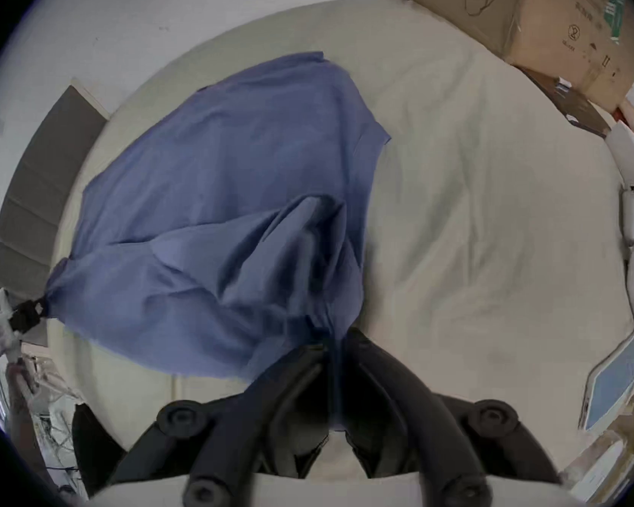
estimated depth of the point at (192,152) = 20 cm
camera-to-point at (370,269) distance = 14 cm
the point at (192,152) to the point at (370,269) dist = 23 cm
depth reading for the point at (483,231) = 12 cm
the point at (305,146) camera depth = 17 cm
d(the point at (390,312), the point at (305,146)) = 15 cm
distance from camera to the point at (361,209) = 15 cm
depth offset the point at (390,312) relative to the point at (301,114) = -5 cm
